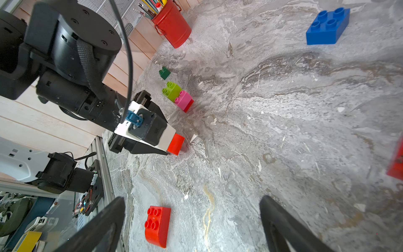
- To get my fingers lined up with the pink brick at (x=183, y=100), which way and how far do I move sideways, in centimetres? Format: JSON Positive means left.
- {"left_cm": 2.4}
- How far must I push the gripper forward so the fingertips line up with the pink brick at (x=183, y=100), in centimetres? Format: JSON
- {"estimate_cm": 22.1}
